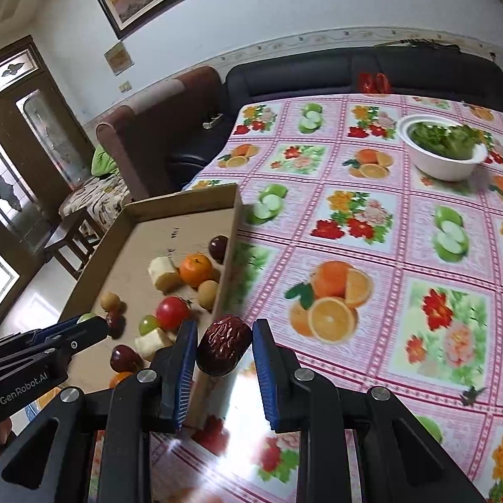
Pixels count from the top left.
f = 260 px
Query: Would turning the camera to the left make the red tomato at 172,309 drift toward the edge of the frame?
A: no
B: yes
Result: A
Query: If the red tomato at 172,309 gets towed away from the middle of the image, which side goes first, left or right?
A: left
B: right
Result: A
